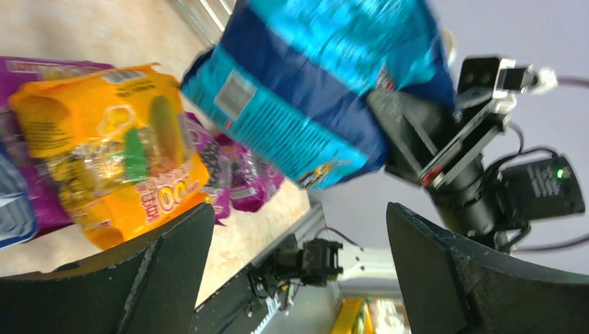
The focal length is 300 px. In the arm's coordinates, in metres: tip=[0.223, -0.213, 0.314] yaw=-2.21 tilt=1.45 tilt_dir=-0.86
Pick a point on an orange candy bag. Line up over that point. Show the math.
Orange candy bag: pixel (103, 122)
Spot straight below the gripper: (16, 254)
Gap right in the picture ≈ -0.017 m (measured parallel to the ground, though from here the point appears right of the landing spot)
Gap up in the picture ≈ 0.100 m
Picture right, in the arm's axes = (cos(yaw), sin(yaw)) = (cos(-2.21), sin(-2.21)) = (-0.597, -0.803)
Picture up, in the arm's axes = (-sin(yaw), cos(yaw)) = (0.803, -0.597)
Move = gap right · picture right + gap up · picture up = -0.017 · (-0.597, -0.803) + 0.100 · (0.803, -0.597) = (0.090, -0.046) m
Target = tip + move = (0.223, -0.213) + (0.090, -0.046) = (0.313, -0.259) m
Distance to move = √(0.090² + (-0.046)²) = 0.101 m
Already lined up (within 0.02 m)? 0.101 ≥ 0.02, so no
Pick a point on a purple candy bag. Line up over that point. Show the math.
Purple candy bag: pixel (21, 69)
Spot straight below the gripper: (16, 254)
Gap right in the picture ≈ -0.070 m
Gap up in the picture ≈ 0.138 m
Picture right, in the arm's axes = (cos(yaw), sin(yaw)) = (cos(-2.21), sin(-2.21)) = (-0.597, -0.803)
Picture up, in the arm's axes = (-sin(yaw), cos(yaw)) = (0.803, -0.597)
Move = gap right · picture right + gap up · picture up = -0.070 · (-0.597, -0.803) + 0.138 · (0.803, -0.597) = (0.153, -0.026) m
Target = tip + move = (0.223, -0.213) + (0.153, -0.026) = (0.376, -0.239) m
Distance to move = √(0.153² + (-0.026)²) = 0.155 m
Already lined up (within 0.02 m)? 0.155 ≥ 0.02, so no
